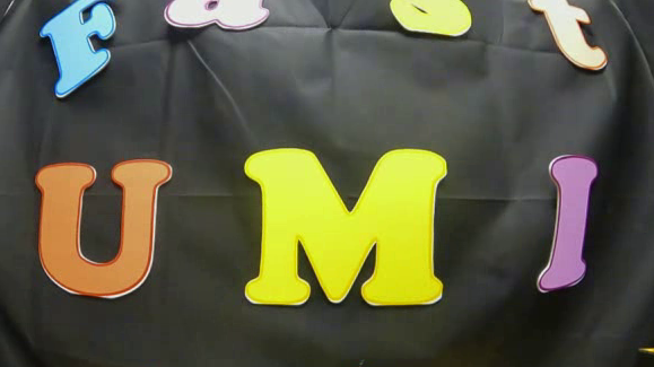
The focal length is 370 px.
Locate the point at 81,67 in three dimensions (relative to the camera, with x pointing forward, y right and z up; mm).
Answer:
(630, -520, 319)

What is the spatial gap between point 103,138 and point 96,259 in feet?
0.880

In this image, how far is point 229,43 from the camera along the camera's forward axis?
63.9 centimetres

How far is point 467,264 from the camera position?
0.615 metres

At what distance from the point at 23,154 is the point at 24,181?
0.237 feet

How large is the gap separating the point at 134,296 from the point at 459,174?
2.091 feet

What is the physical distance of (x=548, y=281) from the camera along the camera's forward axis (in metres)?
0.594

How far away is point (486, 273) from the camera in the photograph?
23.82 inches

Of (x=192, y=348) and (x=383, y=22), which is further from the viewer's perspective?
(x=383, y=22)

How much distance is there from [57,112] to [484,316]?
0.992m

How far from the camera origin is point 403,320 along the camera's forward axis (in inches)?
23.82

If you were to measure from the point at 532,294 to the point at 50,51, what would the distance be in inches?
48.79

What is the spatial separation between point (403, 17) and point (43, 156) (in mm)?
815

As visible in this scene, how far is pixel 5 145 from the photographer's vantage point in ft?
1.858

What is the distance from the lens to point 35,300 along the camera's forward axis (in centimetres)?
51.3

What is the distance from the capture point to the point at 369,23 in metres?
0.670

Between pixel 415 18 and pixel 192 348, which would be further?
pixel 415 18

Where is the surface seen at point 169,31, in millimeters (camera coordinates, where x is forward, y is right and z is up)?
(643, -306, 374)

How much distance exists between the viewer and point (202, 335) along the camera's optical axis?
54.6 cm

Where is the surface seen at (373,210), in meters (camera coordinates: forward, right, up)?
(0.609, 0.079, -0.051)
